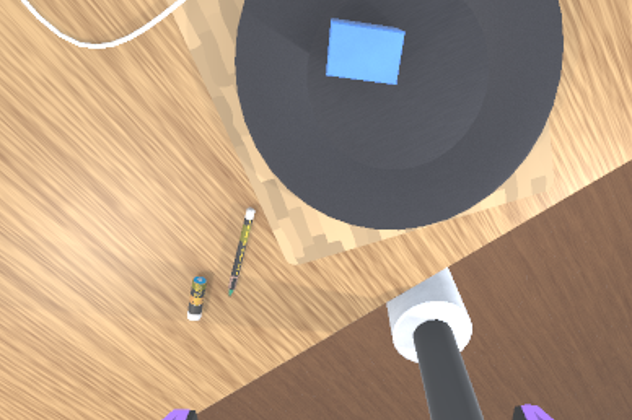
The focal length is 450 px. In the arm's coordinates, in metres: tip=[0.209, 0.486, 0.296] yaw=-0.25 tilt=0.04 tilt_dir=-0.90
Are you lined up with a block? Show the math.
Block: pixel (364, 51)
Going straight down, the gripper lands at: (340, 123)
Offset right in the image ≈ 0.018 m
Offset up in the image ≈ 0.062 m
Image right, in the arm's axes = (cos(yaw), sin(yaw)) = (cos(-0.25), sin(-0.25)) = (0.969, -0.247)
Image up, in the arm's axes = (-sin(yaw), cos(yaw)) = (0.247, 0.969)
Move = offset right × image right + offset up × image up = 0.018 × (0.969, -0.247) + 0.062 × (0.247, 0.969) = (0.033, 0.056) m
New position = tip + move = (0.209, 0.486) + (0.033, 0.056) = (0.242, 0.542) m
Length of the move = √(0.033² + 0.056²) = 0.065 m
Lined up (within 0.02 m)? 0.065 ≥ 0.02, so no
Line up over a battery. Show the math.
Battery: pixel (196, 298)
Going straight down, the gripper lands at: (340, 123)
Offset right in the image ≈ -0.156 m
Offset up in the image ≈ -0.176 m
Image right, in the arm's axes = (cos(yaw), sin(yaw)) = (cos(-0.25), sin(-0.25)) = (0.969, -0.247)
Image up, in the arm's axes = (-sin(yaw), cos(yaw)) = (0.247, 0.969)
Move = offset right × image right + offset up × image up = -0.156 × (0.969, -0.247) + (-0.176) × (0.247, 0.969) = (-0.195, -0.132) m
New position = tip + move = (0.209, 0.486) + (-0.195, -0.132) = (0.014, 0.354) m
Length of the move = √((-0.195)² + (-0.132)²) = 0.235 m
Lined up before the move (within 0.02 m)? 0.235 ≥ 0.02, so no
